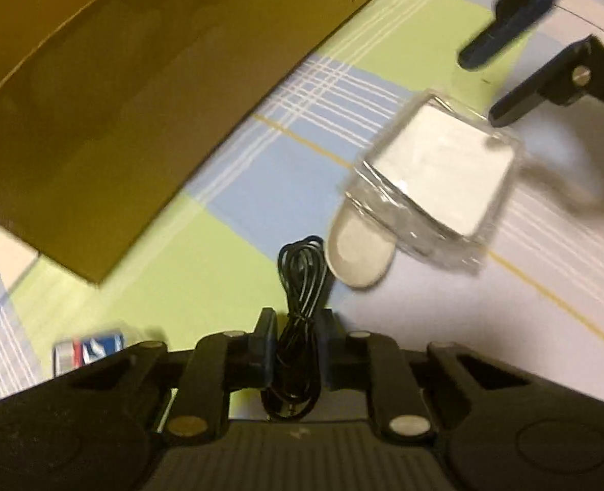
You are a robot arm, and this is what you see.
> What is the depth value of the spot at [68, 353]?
approx. 15.7 centimeters
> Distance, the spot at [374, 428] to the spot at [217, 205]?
approx. 17.7 centimeters
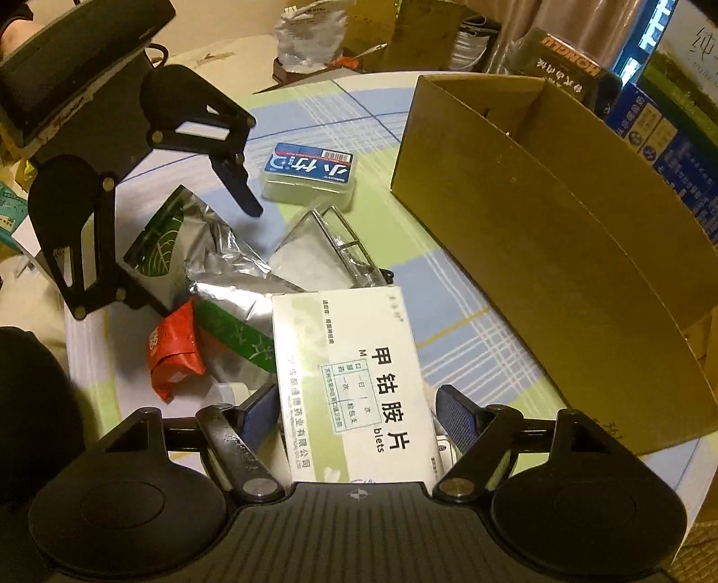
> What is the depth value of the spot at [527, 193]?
approx. 18.8 centimeters
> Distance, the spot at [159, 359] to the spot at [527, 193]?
approx. 24.9 centimeters
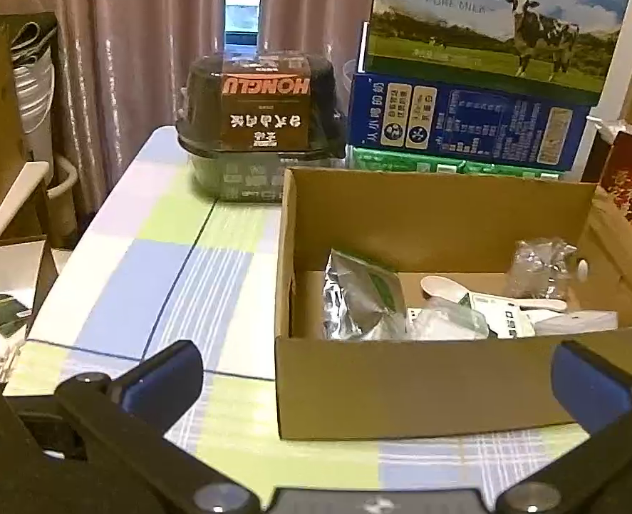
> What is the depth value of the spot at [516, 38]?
approx. 50.0 centimeters
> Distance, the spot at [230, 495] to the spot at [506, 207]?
approx. 51.9 centimeters
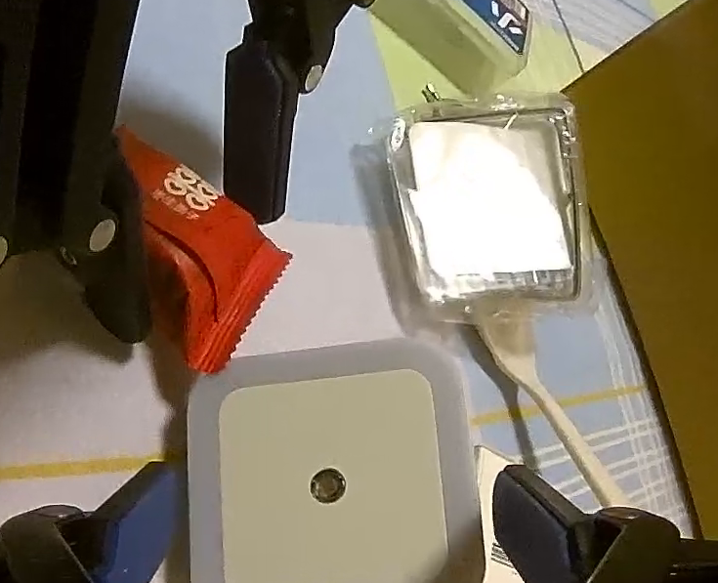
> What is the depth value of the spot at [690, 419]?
approx. 31.2 centimeters
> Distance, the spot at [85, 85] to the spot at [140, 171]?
approx. 6.5 centimeters
